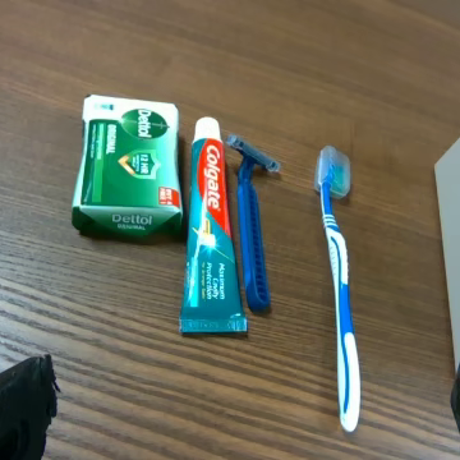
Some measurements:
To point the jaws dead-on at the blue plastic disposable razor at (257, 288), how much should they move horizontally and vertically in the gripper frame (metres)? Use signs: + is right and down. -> [0.001, 0.057]
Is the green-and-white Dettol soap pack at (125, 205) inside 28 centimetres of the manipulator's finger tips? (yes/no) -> yes
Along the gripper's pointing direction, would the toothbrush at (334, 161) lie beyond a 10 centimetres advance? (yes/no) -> yes
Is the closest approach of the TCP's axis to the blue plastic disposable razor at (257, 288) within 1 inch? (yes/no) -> no
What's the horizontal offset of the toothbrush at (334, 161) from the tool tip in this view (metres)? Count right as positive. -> 0.055
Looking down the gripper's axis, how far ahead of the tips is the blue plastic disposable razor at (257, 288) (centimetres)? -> 12.1
